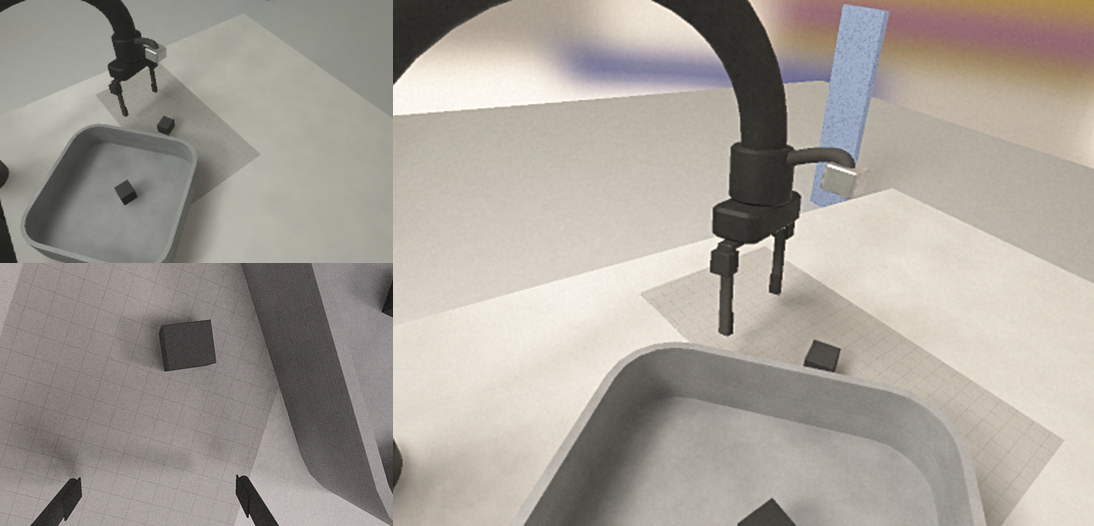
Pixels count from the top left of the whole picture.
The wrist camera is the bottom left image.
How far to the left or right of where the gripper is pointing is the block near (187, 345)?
For the block near (187, 345): 1.9cm right.

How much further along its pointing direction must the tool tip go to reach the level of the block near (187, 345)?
I'd say 0.7cm.

